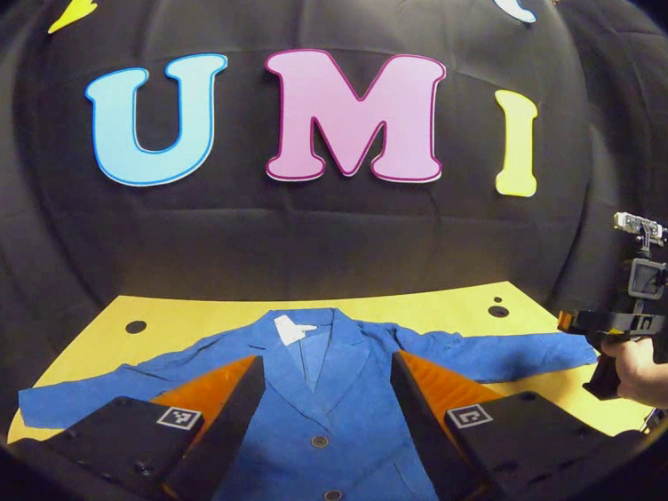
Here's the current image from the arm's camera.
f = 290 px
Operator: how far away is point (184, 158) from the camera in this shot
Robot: about 49.5cm
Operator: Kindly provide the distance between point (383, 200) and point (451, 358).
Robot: about 38.8cm
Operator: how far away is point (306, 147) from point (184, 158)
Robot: about 25.5cm
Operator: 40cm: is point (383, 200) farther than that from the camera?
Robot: yep
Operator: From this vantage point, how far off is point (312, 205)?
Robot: about 57.5cm
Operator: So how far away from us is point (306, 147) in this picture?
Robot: about 51.8cm
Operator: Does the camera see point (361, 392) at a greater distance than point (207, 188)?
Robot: nope
